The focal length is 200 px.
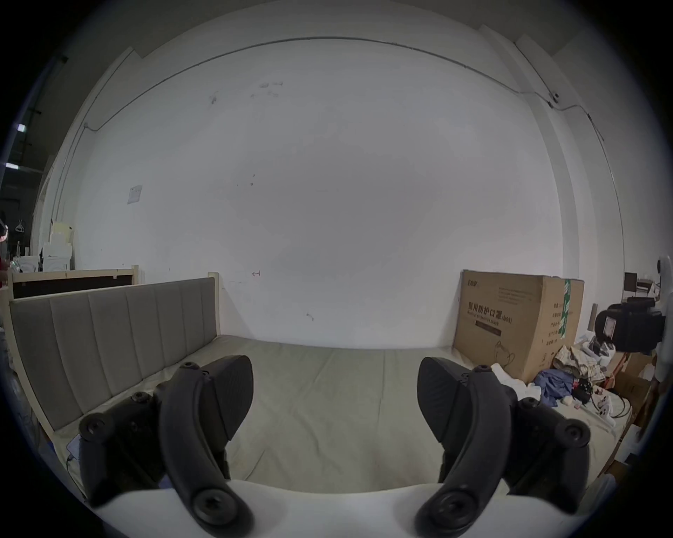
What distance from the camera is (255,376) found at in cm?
68.9

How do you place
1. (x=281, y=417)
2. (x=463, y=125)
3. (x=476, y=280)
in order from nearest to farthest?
(x=281, y=417) < (x=476, y=280) < (x=463, y=125)

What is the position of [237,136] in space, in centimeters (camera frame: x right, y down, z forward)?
(-69.4, -93.7, 107.5)

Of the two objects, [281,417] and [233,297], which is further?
[233,297]

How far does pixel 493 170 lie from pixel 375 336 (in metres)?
1.48

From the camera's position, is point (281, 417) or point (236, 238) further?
point (236, 238)

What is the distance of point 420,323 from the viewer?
111.4 centimetres

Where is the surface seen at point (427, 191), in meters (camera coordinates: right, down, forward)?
(0.560, -0.482, 1.087)

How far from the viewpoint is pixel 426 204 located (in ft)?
3.58

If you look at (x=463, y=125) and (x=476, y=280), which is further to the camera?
(x=463, y=125)

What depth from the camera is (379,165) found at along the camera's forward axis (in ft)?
3.56

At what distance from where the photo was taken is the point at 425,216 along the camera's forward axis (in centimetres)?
109.4

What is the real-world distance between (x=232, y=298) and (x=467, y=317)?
142.6cm

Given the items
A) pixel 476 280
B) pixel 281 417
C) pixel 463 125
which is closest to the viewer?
pixel 281 417

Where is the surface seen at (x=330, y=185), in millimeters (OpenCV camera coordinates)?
(-35, -494, 1093)

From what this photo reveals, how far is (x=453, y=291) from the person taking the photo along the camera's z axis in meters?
1.11

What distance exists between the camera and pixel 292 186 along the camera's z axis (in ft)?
3.59

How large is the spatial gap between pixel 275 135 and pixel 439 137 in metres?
1.12

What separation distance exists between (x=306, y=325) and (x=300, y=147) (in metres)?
1.09

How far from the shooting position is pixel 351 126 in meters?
1.08

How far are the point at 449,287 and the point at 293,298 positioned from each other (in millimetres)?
950

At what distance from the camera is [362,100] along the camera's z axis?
3.511ft

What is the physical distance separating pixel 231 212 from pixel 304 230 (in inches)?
19.24
